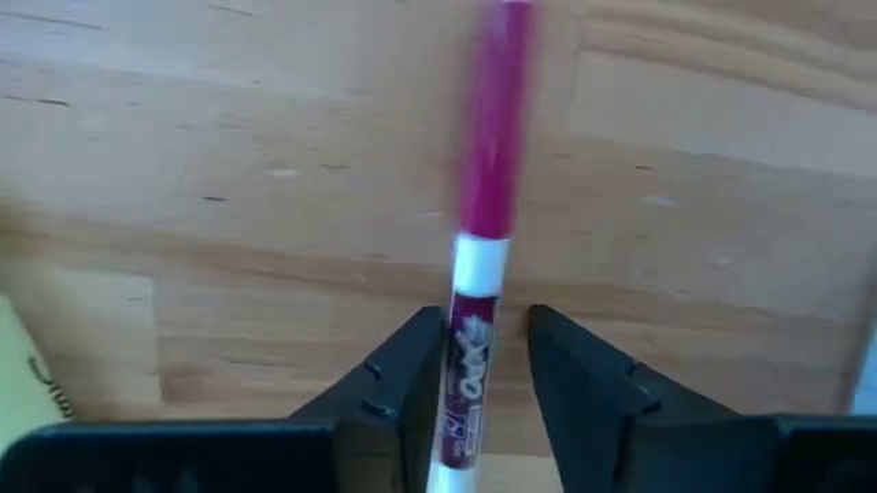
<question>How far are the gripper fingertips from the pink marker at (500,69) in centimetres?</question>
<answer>5.8 centimetres</answer>
